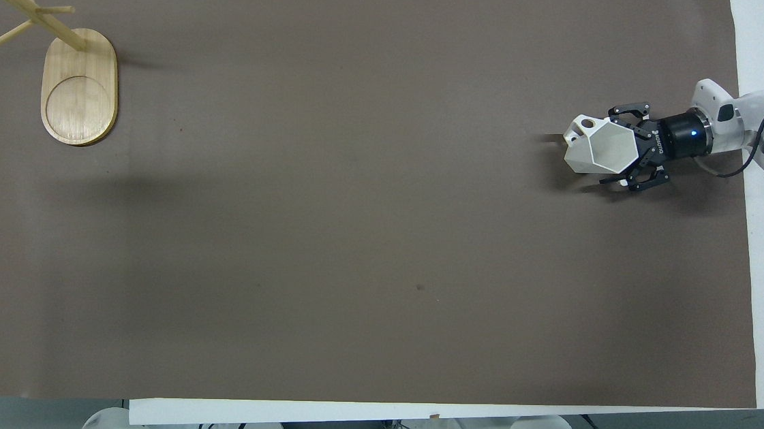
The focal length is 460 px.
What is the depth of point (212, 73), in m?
0.877
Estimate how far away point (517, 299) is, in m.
0.837
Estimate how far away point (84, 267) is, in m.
0.834
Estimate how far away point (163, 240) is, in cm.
84.3
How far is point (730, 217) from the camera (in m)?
0.846
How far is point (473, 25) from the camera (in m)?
0.882
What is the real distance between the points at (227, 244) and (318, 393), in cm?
31.1
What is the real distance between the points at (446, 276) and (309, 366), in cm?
29.4
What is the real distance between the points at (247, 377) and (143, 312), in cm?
21.7
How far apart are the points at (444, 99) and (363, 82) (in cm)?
15.4
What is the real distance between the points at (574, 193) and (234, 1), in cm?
72.8
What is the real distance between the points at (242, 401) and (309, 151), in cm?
45.9
